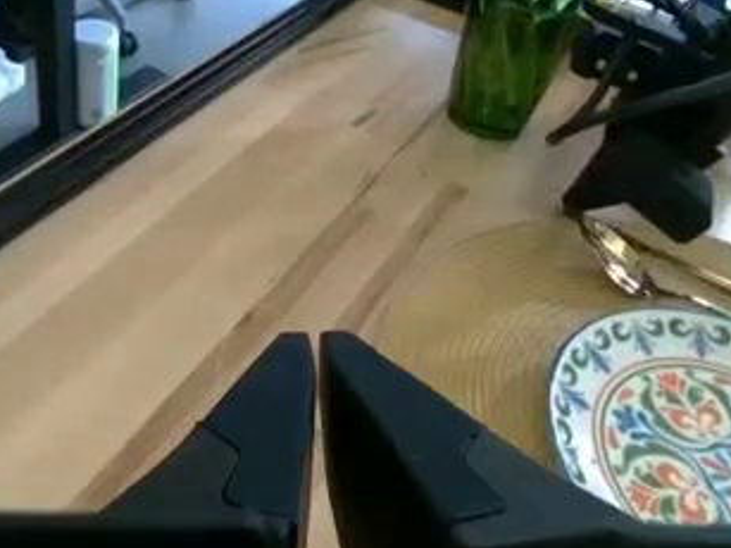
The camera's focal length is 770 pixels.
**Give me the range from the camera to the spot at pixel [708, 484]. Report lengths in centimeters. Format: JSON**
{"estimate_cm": 39.9}

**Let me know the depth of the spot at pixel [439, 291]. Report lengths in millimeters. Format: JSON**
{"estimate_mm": 462}

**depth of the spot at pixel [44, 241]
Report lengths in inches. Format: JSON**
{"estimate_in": 16.8}

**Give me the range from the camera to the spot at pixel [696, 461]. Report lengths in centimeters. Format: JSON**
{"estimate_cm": 40.7}

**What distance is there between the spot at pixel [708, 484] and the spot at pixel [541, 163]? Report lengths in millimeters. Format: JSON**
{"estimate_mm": 265}

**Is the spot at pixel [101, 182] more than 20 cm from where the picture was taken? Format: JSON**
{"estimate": true}

